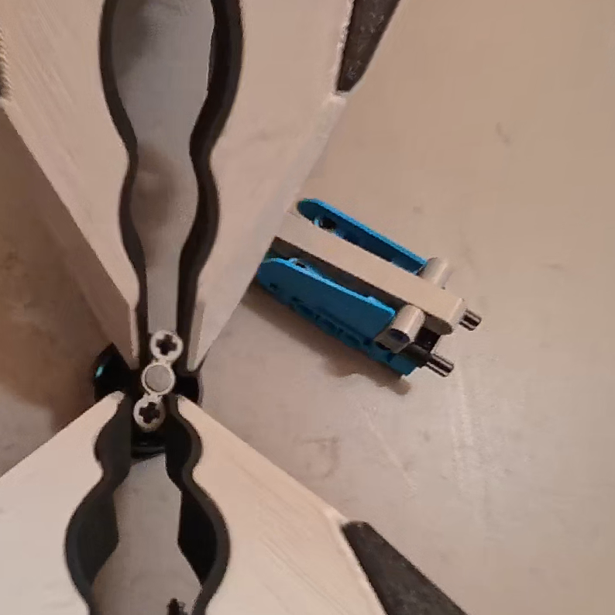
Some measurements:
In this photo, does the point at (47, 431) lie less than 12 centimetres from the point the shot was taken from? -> nope
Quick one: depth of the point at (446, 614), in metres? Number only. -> 0.079
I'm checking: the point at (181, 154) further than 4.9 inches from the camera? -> yep
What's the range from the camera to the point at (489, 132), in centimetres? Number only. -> 23.8
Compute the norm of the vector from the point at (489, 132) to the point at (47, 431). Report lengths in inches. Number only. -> 6.6
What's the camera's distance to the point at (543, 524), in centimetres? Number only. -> 19.6
